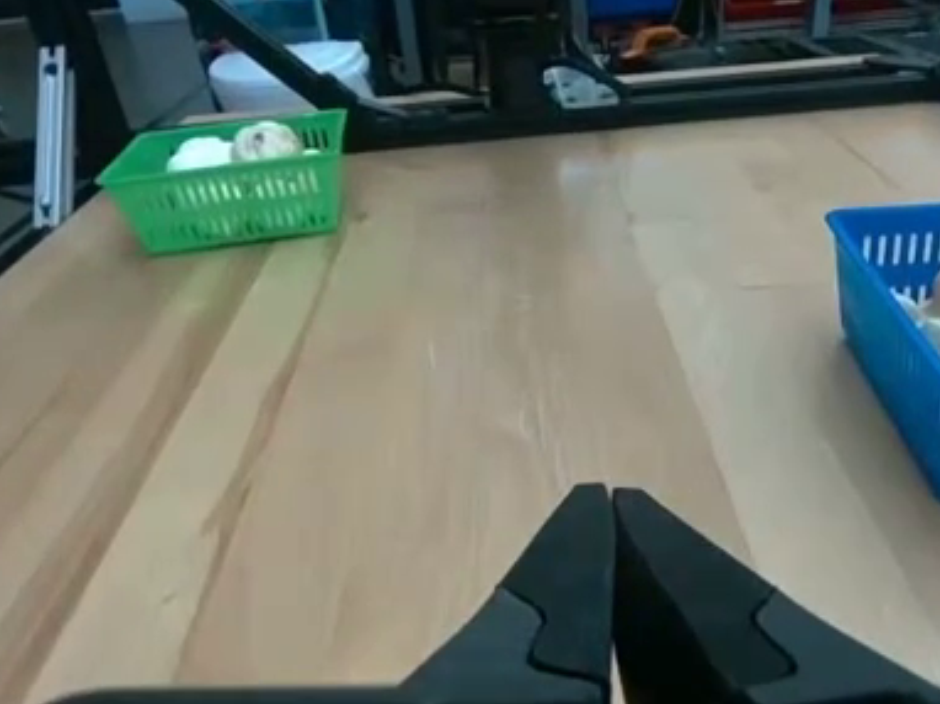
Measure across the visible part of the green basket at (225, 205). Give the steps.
Physical size ≈ 14.3 cm
Edge pixels: (113, 197), (340, 169)
Size in pixels = √((340 - 113)² + (197 - 169)²) = 229 px
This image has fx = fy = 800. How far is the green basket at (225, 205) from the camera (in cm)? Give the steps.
Distance from the camera = focal length · physical size / size in pixels = 800 · 14.3 / 229 = 50.0 cm
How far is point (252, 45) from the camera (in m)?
0.65
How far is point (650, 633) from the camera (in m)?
0.08
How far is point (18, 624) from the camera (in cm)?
26.9
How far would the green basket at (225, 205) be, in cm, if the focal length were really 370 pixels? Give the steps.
Distance from the camera = focal length · physical size / size in pixels = 370 · 14.3 / 229 = 23.1 cm
